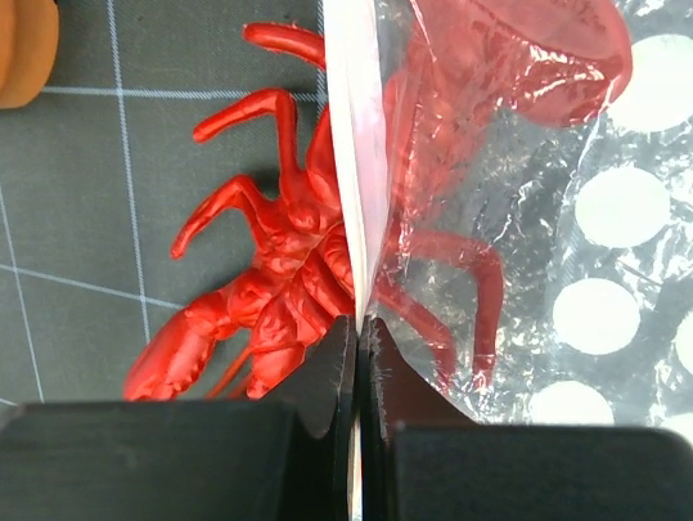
Operator: depth check: the point at [619, 413] vs the point at [21, 282], which is farther
Robot: the point at [21, 282]
Operator: Is the gap between the camera and the point at [557, 291] smaller than 8 cm?
Robot: no
Operator: Depth of the point at [283, 328] from the viewer?
Robot: ~19.2 cm
Operator: In three-dimensional space, how far apart are the point at [283, 328] and the point at [23, 239]?
Robot: ~21.3 cm
Operator: Measure the point at [21, 282] to the point at [167, 1], straight line.
Robot: ~20.7 cm
Operator: Give the 3D distance separating the point at [619, 413] and the point at [59, 155].
Robot: ~30.0 cm
Operator: What's the range from the camera to the point at [59, 155]?
Robot: ~27.8 cm
Operator: What distance separates the point at [167, 1] from the camera?
Robot: ~22.3 cm
